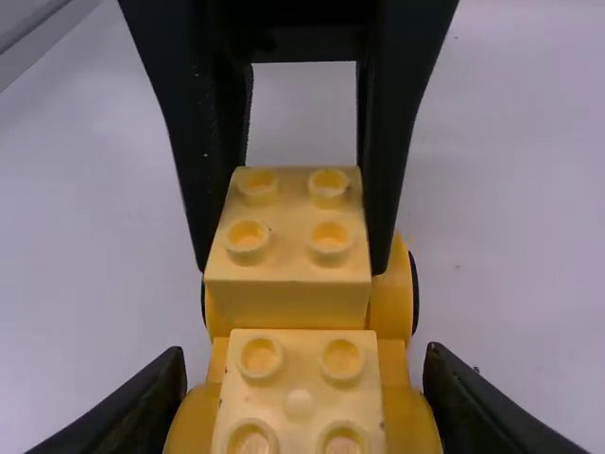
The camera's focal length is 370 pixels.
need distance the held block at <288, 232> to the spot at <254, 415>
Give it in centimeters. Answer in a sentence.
I get 3.6 cm.
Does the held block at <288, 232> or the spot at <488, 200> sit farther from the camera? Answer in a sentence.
The spot at <488, 200>, it's more distant.
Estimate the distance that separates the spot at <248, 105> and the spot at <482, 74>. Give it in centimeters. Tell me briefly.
Somewhere around 16.6 cm.
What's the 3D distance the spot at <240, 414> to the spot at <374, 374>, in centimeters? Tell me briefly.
~2.6 cm
